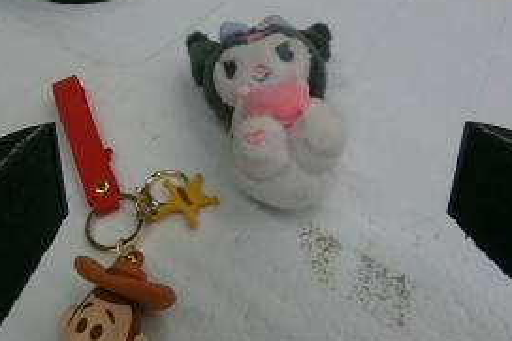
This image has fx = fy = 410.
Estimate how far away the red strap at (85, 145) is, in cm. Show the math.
True size ≈ 1.6 cm
Edge pixels: (72, 150), (100, 140)
Size in pixels = √((100 − 72)² + (150 − 140)²) = 30 px
Depth = focal length × true size / size in pixels = 410 × 1.6 / 30 = 21.9 cm
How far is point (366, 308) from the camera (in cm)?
16.0
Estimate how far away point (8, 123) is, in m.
0.256
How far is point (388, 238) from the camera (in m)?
0.180
